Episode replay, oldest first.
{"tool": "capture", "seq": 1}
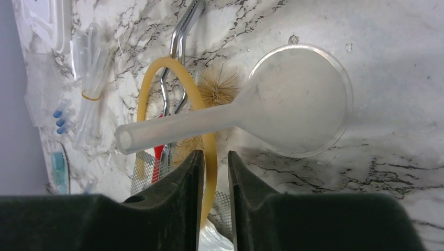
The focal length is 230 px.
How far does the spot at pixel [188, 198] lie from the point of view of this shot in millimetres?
84 mm
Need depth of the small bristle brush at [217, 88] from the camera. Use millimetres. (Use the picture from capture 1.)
164 mm
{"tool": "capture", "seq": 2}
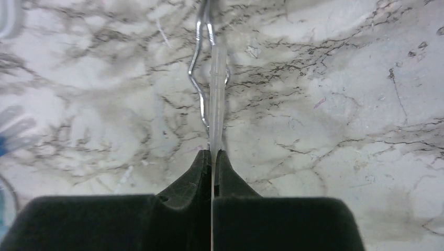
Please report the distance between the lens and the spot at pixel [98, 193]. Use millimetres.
282 mm
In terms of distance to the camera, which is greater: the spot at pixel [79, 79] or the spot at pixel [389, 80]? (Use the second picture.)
the spot at pixel [79, 79]
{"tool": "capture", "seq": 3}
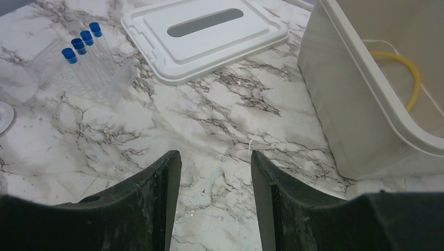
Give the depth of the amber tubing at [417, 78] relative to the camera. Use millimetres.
371 mm
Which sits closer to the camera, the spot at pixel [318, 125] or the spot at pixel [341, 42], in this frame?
the spot at pixel [341, 42]
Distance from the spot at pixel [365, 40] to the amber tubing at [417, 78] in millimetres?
112 mm
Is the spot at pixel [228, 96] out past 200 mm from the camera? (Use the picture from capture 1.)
nope
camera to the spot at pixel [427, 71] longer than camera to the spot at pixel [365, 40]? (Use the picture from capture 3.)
nope
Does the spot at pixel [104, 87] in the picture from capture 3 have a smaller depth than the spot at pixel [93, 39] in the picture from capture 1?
nope
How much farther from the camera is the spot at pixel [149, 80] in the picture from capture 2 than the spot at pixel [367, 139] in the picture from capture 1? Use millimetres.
103 mm
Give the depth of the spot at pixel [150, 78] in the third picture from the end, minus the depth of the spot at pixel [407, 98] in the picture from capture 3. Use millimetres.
-178 mm
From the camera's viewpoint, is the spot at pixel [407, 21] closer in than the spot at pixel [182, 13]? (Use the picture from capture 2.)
yep
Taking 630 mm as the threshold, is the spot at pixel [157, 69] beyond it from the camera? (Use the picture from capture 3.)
nope
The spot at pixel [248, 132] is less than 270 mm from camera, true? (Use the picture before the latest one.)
yep
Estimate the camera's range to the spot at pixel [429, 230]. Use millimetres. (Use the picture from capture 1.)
98 mm
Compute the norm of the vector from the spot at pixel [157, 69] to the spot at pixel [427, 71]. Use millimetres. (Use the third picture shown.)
440 mm
